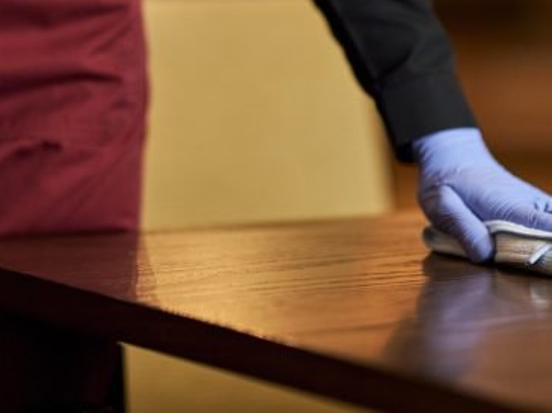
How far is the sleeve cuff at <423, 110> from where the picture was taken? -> around 232.6 cm
